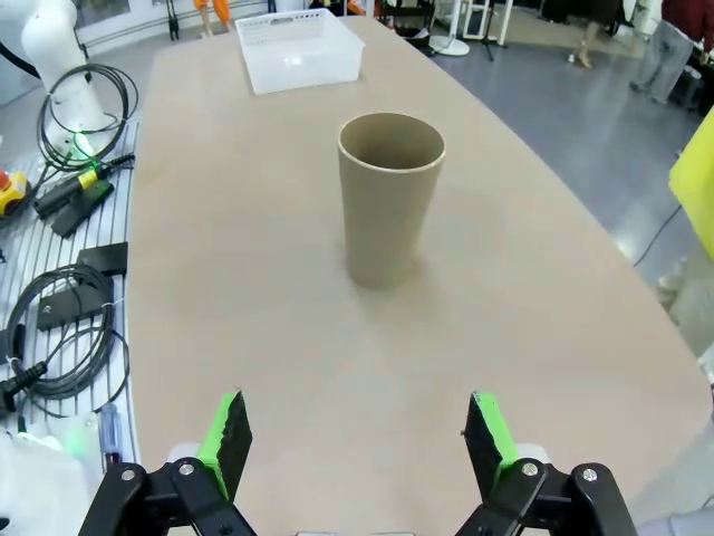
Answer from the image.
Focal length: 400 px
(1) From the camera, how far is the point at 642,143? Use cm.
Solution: 229.2 centimeters
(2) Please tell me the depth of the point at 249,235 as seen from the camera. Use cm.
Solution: 45.1 centimeters
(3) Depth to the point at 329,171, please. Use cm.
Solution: 52.1 centimeters
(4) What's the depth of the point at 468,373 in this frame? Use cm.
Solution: 35.9 centimeters
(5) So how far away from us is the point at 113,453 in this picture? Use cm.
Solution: 40.9 centimeters
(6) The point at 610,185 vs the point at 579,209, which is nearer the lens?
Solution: The point at 579,209
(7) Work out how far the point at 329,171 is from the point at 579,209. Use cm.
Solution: 34.9 centimeters
